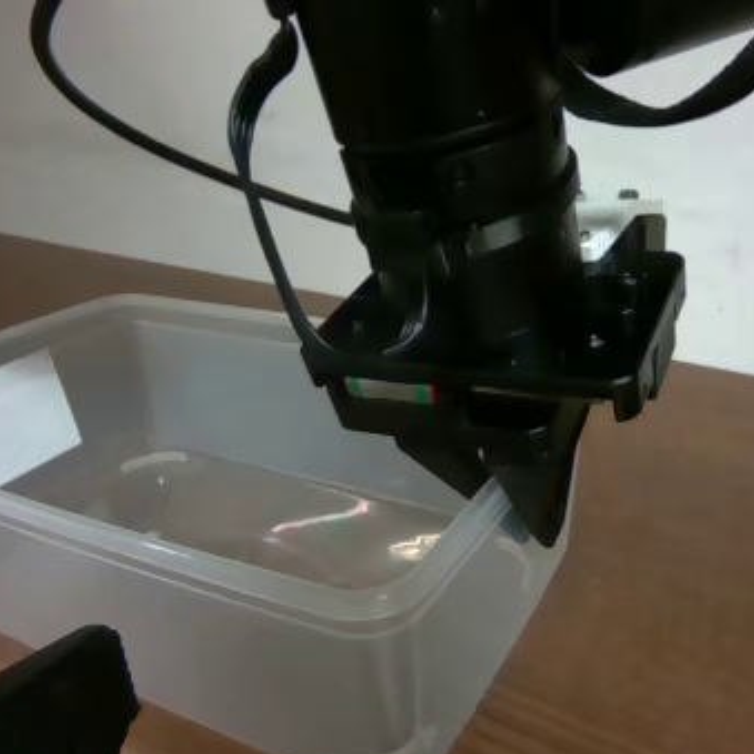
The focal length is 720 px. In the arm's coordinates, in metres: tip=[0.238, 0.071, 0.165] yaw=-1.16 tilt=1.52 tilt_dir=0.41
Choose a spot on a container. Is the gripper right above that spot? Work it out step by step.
Container: at (103, 470)
Spot straight below the gripper: below the image
Error right in the image ≈ -0.218 m
Error up in the image ≈ 0.298 m
Image right, in the arm's axes = (cos(yaw), sin(yaw)) = (cos(-1.16), sin(-1.16)) = (0.399, -0.917)
Image up, in the arm's axes = (-sin(yaw), cos(yaw)) = (0.917, 0.399)
Move = error right * image right + error up * image up = -0.218 * (0.399, -0.917) + 0.298 * (0.917, 0.399) = (0.186, 0.319) m
New position = tip + move = (0.238, 0.071) + (0.186, 0.319) = (0.424, 0.390) m
Distance to move = sqrt(0.186^2 + 0.319^2) = 0.369 m
Lined up (within 0.02 m)? 0.369 >= 0.02, so no
